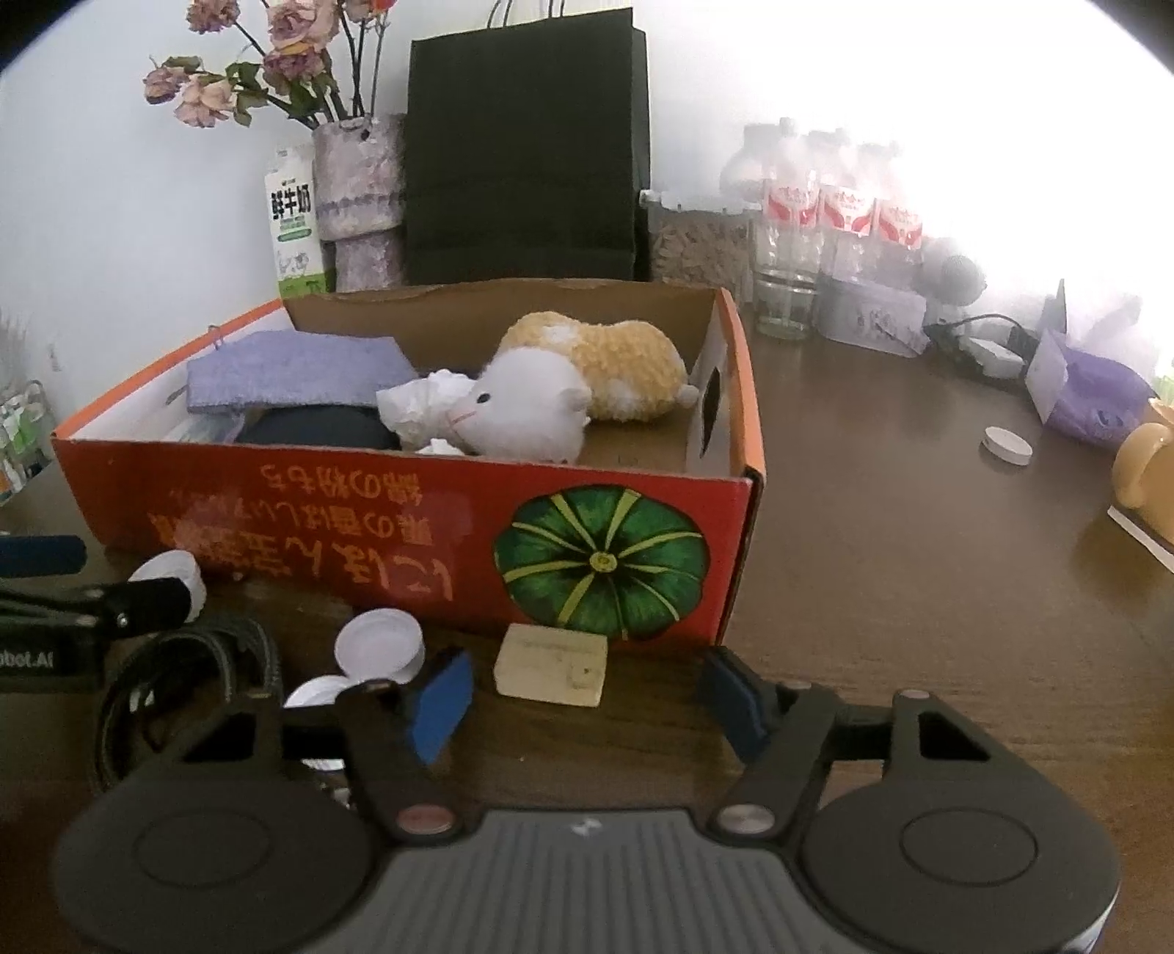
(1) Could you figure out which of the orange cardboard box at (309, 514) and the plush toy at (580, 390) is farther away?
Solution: plush toy
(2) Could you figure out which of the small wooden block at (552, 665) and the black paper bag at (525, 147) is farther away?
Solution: black paper bag
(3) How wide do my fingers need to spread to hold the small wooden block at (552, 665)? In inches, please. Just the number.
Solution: 0.9
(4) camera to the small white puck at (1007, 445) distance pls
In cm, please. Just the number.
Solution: 29.5
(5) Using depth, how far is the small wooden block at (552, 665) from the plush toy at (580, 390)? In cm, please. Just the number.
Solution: 12.5
